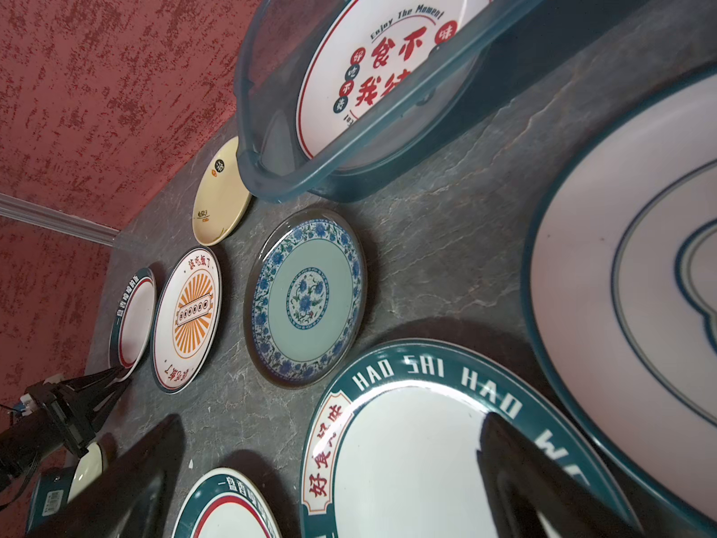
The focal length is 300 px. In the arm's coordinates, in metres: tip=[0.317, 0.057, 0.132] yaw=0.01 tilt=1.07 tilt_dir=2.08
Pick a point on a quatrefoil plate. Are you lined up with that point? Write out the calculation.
Quatrefoil plate: pixel (671, 280)
Where the gripper would land, going straight down: (454, 418)
Gap right in the image ≈ 0.104 m
Gap up in the image ≈ 0.053 m
Image right, in the arm's axes = (cos(yaw), sin(yaw)) = (cos(0.01), sin(0.01)) = (1.000, 0.010)
Image up, in the arm's axes = (-sin(yaw), cos(yaw)) = (-0.010, 1.000)
Move = gap right × image right + gap up × image up = 0.104 × (1.000, 0.010) + 0.053 × (-0.010, 1.000) = (0.103, 0.054) m
Goal = tip + move = (0.317, 0.057) + (0.103, 0.054) = (0.420, 0.111) m
Distance to move = √(0.103² + 0.054²) = 0.116 m
Lined up (within 0.02 m)? 0.116 ≥ 0.02, so no
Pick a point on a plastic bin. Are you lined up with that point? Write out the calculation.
Plastic bin: pixel (256, 153)
Where the gripper would land, going straight down: (454, 418)
Gap right in the image ≈ -0.100 m
Gap up in the image ≈ 0.186 m
Image right, in the arm's axes = (cos(yaw), sin(yaw)) = (cos(0.01), sin(0.01)) = (1.000, 0.010)
Image up, in the arm's axes = (-sin(yaw), cos(yaw)) = (-0.010, 1.000)
Move = gap right × image right + gap up × image up = -0.100 × (1.000, 0.010) + 0.186 × (-0.010, 1.000) = (-0.102, 0.185) m
Goal = tip + move = (0.317, 0.057) + (-0.102, 0.185) = (0.215, 0.242) m
Distance to move = √((-0.102)² + 0.185²) = 0.211 m
Lined up (within 0.02 m)? 0.211 ≥ 0.02, so no
